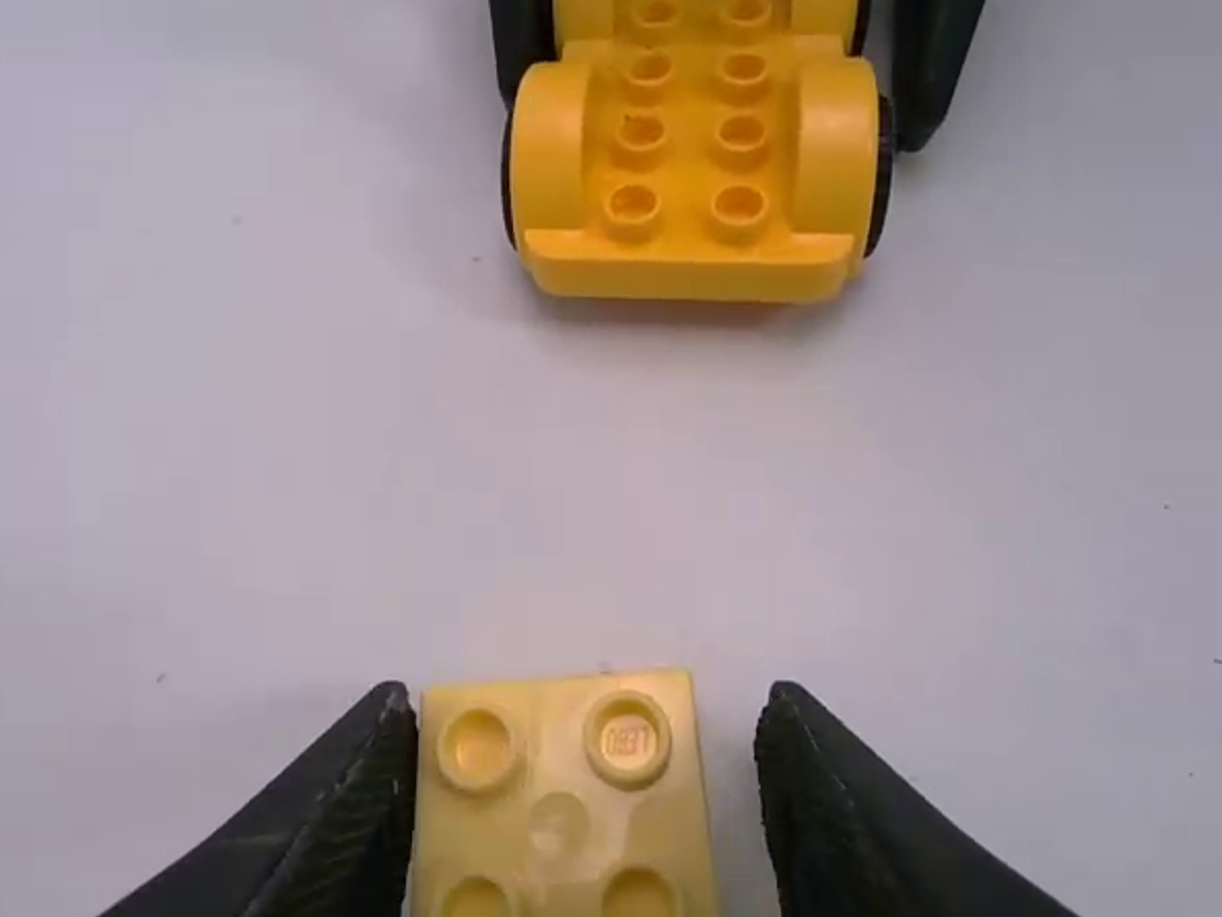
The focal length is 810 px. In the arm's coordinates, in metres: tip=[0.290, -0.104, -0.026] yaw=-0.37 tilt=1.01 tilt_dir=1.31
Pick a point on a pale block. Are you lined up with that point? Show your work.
Pale block: at (559, 829)
Spot straight below the gripper: (584, 726)
Gap right in the image ≈ -0.002 m
Gap up in the image ≈ -0.011 m
Image right, in the arm's axes = (cos(yaw), sin(yaw)) = (cos(-0.37), sin(-0.37)) = (0.932, -0.362)
Image up, in the arm's axes = (-sin(yaw), cos(yaw)) = (0.362, 0.932)
Move = gap right × image right + gap up × image up = -0.002 × (0.932, -0.362) + (-0.011) × (0.362, 0.932) = (-0.006, -0.010) m
Target = tip + move = (0.290, -0.104) + (-0.006, -0.010) = (0.284, -0.114) m
Length of the move = √((-0.006)² + (-0.010)²) = 0.012 m
Lined up (within 0.02 m)? 0.012 < 0.02, so yes
